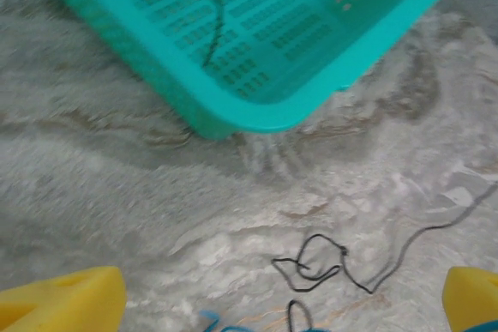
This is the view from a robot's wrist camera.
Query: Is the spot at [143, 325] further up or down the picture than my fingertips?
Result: down
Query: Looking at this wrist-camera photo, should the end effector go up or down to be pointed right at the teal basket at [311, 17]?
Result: up
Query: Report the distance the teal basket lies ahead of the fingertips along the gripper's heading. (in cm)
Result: 28.5
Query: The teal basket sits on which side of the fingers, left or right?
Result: right
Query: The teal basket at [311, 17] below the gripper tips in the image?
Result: no
